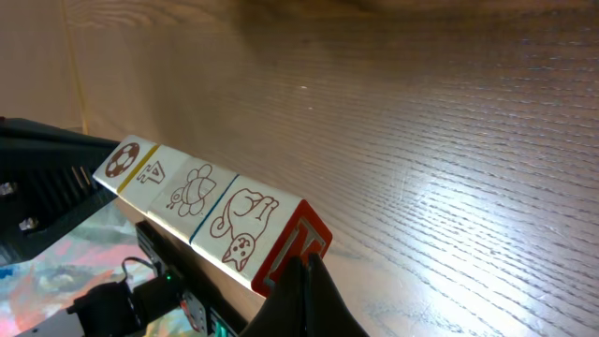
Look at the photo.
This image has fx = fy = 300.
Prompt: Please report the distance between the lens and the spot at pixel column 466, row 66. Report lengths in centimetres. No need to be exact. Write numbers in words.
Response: Sixteen centimetres.

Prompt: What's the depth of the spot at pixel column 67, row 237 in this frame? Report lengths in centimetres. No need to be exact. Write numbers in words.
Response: Eighty-eight centimetres.

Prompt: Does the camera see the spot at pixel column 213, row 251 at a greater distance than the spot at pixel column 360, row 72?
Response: No.

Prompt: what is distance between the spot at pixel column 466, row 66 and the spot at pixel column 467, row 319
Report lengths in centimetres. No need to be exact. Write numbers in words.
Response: Sixteen centimetres.

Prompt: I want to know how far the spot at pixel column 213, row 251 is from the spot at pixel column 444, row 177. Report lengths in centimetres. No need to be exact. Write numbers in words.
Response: Fourteen centimetres.

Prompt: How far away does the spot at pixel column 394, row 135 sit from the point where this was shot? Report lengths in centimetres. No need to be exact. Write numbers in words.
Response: Twenty centimetres.

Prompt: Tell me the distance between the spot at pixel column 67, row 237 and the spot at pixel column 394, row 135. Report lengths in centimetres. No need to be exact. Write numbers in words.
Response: One hundred three centimetres.

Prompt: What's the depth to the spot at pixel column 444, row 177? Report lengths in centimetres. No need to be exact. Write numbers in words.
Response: Eighteen centimetres.

